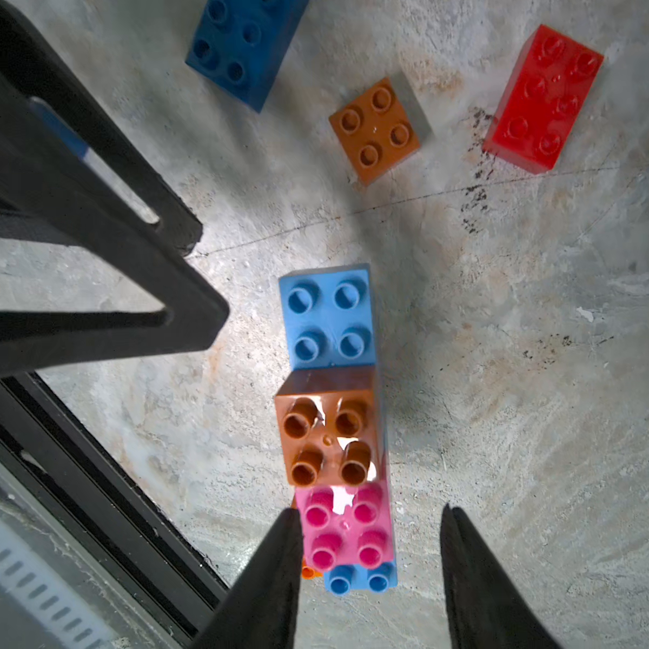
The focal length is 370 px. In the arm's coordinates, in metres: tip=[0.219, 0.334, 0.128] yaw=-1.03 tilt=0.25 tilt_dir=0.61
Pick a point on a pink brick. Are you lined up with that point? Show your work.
Pink brick: pixel (343, 534)
Where the gripper would land: (363, 478)
Offset right in the image ~ -0.007 m
Offset up in the image ~ -0.023 m
Image right, in the arm's axes = (cos(yaw), sin(yaw)) = (cos(-1.03), sin(-1.03)) = (0.515, -0.857)
Image up, in the arm's axes = (-sin(yaw), cos(yaw)) = (0.857, 0.515)
Move = offset right * image right + offset up * image up = -0.007 * (0.515, -0.857) + (-0.023) * (0.857, 0.515) = (-0.023, -0.006) m
New position = tip + move = (0.219, 0.334) + (-0.023, -0.006) = (0.196, 0.328) m
Length of the move = sqrt((-0.023)**2 + (-0.006)**2) = 0.024 m
Lined up (within 0.02 m)? 0.024 >= 0.02, so no
